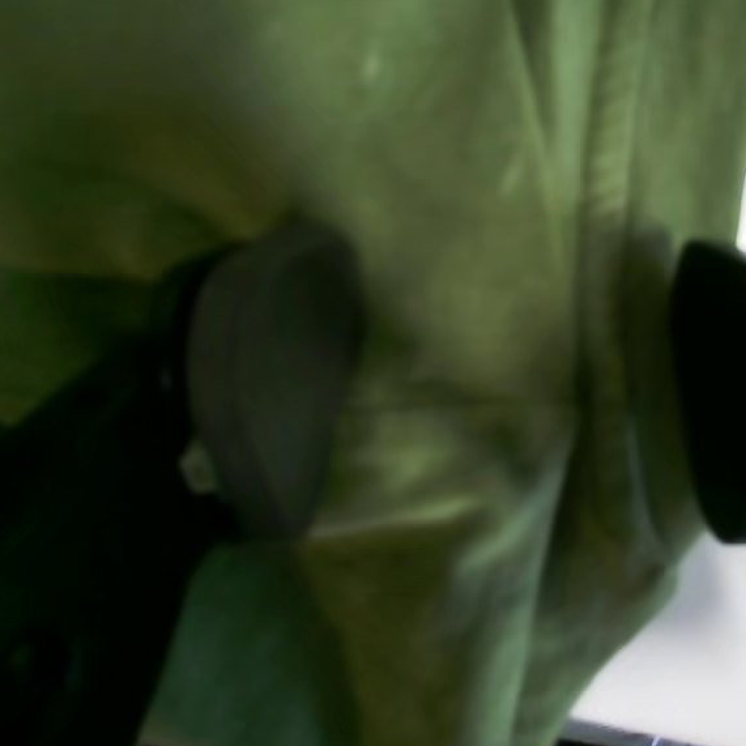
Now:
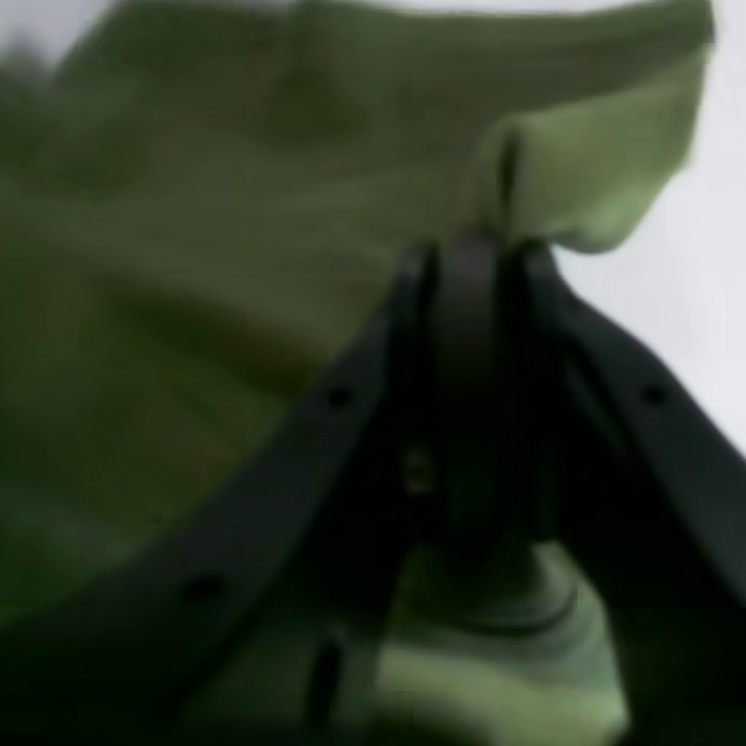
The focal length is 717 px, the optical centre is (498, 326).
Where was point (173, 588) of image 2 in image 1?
on the gripper
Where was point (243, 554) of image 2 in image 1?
on the gripper
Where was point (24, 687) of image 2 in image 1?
on the gripper
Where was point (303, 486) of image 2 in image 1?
on the gripper
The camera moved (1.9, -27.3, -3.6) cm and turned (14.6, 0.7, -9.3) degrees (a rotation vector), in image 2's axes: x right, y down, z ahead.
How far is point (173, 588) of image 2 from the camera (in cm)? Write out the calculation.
In image 1: it moves with the camera, so can't triangulate
Estimated depth ≈ 5.8 cm
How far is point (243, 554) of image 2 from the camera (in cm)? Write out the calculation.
In image 1: it moves with the camera, so can't triangulate
Estimated depth ≈ 6.2 cm
